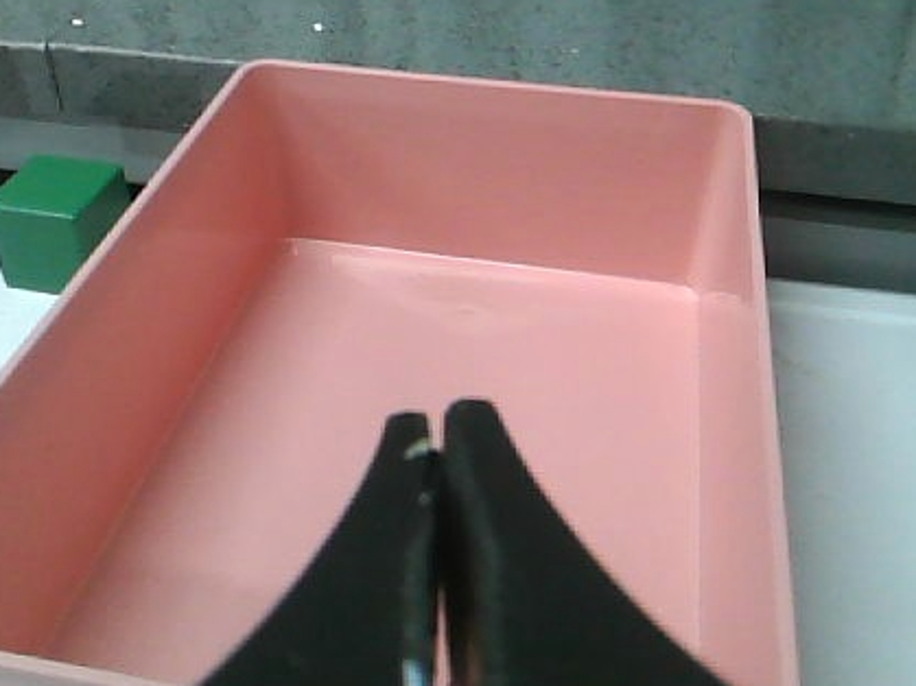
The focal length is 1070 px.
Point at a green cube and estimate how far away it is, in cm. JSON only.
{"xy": [53, 210], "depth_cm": 50.7}
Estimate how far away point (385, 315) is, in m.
0.514
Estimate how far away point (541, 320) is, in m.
0.515
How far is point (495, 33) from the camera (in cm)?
57.2
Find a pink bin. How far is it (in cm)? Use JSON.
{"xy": [359, 243], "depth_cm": 56.1}
